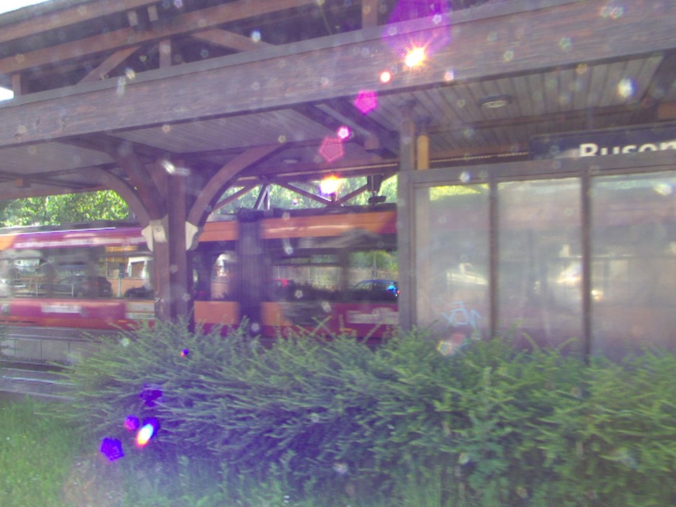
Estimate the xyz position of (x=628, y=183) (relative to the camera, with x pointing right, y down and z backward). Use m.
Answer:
(1.88, -0.44, -4.43)

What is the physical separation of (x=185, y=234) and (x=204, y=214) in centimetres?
31

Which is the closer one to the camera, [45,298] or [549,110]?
[549,110]

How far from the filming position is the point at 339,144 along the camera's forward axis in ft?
22.3

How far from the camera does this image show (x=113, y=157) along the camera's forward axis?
6.27 metres

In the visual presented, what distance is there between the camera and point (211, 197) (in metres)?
7.02

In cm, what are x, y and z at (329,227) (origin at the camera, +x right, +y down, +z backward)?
(-25, -60, -1497)

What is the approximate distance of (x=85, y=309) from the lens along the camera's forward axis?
58.0 feet

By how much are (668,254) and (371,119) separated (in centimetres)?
242

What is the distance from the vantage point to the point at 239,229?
15.8m

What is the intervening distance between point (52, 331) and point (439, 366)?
594 inches

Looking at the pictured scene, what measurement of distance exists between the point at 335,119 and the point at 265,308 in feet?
34.6

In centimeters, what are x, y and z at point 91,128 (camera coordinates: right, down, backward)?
(-218, -107, -519)

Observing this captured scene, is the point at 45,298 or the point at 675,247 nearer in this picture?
the point at 675,247

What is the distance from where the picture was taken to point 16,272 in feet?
61.5

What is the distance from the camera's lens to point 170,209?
7.06 meters

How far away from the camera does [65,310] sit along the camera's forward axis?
59.0 feet

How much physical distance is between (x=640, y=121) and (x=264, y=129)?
331 cm

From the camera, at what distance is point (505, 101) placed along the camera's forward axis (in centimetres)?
500

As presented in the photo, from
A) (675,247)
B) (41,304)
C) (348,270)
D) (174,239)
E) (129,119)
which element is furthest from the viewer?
(41,304)

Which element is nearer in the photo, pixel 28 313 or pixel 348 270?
pixel 348 270

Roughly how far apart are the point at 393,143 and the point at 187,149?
2.24 meters

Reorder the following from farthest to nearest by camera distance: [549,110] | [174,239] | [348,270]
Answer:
[348,270]
[174,239]
[549,110]
